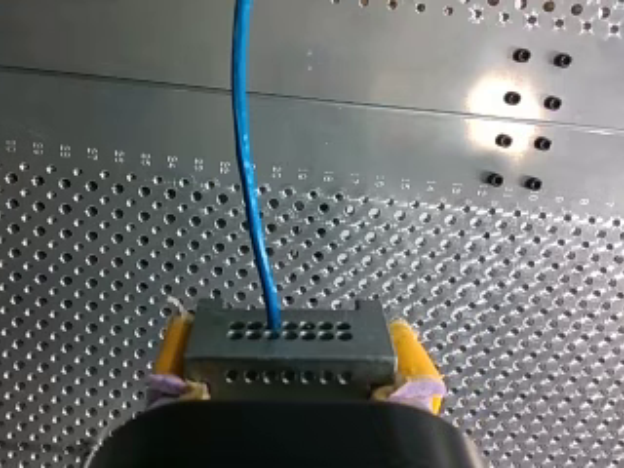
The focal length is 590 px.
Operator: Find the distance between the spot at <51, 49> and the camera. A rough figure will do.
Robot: I'd estimate 41 cm.
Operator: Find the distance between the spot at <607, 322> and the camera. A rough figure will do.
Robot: I'd estimate 50 cm.
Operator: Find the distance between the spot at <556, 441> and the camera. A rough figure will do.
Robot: I'd estimate 53 cm.
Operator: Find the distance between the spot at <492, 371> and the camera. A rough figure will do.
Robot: I'd estimate 51 cm.
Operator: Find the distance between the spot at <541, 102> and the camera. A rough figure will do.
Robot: I'd estimate 45 cm.
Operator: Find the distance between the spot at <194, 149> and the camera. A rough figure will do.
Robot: I'd estimate 44 cm.
